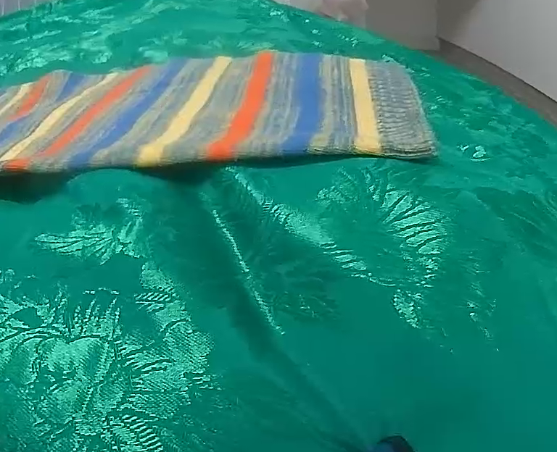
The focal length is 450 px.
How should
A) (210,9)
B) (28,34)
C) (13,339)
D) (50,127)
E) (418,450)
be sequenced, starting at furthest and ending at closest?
(28,34) → (210,9) → (50,127) → (13,339) → (418,450)

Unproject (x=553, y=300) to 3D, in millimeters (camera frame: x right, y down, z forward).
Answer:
(87, 17, 118)

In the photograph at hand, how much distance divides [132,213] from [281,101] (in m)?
0.099

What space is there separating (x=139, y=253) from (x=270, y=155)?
6.8 centimetres

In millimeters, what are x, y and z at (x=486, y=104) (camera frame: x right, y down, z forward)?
(119, -72, 227)

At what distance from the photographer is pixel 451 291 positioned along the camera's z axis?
0.123 m

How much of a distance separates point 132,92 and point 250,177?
11.7 cm

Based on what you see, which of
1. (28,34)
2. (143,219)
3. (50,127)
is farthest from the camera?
(28,34)

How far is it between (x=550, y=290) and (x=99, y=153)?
18.1 centimetres

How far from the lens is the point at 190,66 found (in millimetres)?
264

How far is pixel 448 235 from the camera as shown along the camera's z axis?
14.1cm

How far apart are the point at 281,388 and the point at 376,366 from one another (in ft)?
0.080

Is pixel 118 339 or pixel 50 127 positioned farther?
pixel 50 127

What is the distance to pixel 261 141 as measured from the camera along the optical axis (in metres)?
0.184

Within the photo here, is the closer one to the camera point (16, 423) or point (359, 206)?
point (16, 423)

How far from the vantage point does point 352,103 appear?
211 millimetres

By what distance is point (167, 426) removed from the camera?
0.094m

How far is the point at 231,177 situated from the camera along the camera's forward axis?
172mm

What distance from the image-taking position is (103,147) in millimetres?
189

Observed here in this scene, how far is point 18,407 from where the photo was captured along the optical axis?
9.4cm

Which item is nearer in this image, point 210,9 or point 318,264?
point 318,264

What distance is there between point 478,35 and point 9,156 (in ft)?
8.113

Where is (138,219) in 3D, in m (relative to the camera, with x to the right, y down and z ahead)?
(-0.049, -0.003, 0.151)
